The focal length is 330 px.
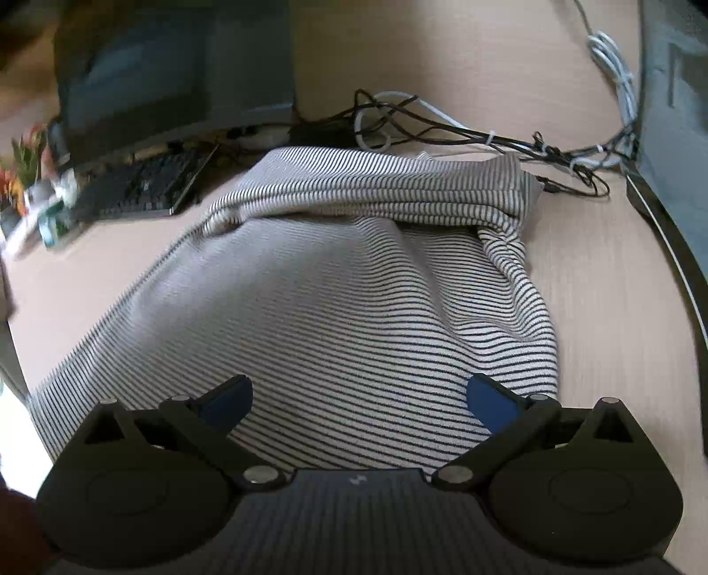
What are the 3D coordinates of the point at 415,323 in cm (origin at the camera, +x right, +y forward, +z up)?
(2.8, 17.2, -1.1)

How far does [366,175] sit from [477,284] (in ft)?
0.398

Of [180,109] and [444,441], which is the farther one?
[180,109]

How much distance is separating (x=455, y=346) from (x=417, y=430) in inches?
1.83

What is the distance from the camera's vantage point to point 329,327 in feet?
0.592

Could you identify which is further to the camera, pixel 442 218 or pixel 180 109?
pixel 180 109

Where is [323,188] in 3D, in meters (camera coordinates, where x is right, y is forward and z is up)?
(-0.029, 0.245, 0.089)

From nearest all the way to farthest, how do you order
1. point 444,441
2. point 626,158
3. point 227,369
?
point 444,441 → point 227,369 → point 626,158

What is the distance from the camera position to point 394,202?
23.7 centimetres

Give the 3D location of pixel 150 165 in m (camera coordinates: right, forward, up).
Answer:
(-0.347, 0.427, 0.224)

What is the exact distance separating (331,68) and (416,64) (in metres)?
0.135

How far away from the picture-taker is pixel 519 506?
0.045 m

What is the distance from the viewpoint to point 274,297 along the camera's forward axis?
206 mm

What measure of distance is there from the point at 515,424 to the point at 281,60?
341 mm

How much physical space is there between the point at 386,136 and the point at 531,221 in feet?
0.847

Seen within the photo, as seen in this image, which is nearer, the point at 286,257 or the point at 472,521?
the point at 472,521

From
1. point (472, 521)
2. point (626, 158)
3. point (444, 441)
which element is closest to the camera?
point (472, 521)

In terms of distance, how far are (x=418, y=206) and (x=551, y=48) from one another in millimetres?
321

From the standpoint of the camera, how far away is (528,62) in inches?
11.79

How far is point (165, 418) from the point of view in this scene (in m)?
0.073

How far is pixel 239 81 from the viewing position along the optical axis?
0.924 ft

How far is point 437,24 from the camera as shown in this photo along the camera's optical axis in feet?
1.033

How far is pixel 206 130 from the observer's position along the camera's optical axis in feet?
1.118
